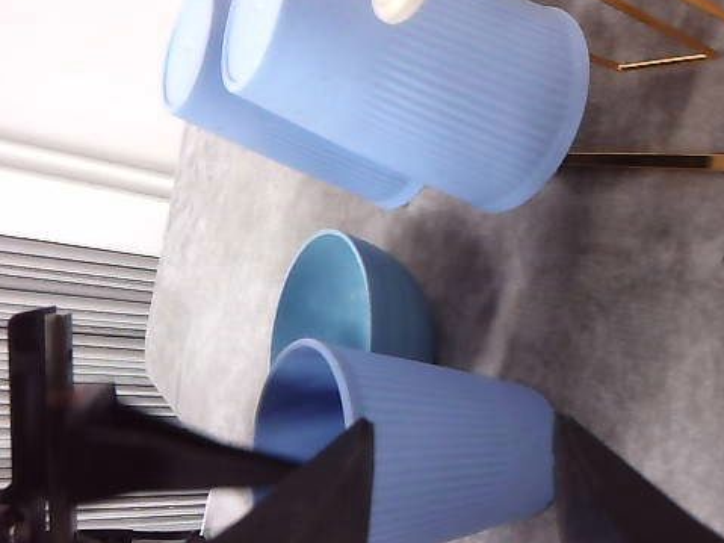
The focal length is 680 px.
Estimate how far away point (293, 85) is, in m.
0.207
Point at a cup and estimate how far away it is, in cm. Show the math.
Position in the image: (463, 97)
Endpoints: (231, 5), (576, 129)
Size in pixels = sqrt((576 - 231)**2 + (129 - 5)**2) = 367 px
Real size ~ 12.4 cm
Distance = focal length * real size / size in pixels = 680 * 12.4 / 367 = 23.0 cm
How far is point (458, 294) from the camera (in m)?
0.356
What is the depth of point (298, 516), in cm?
8.7
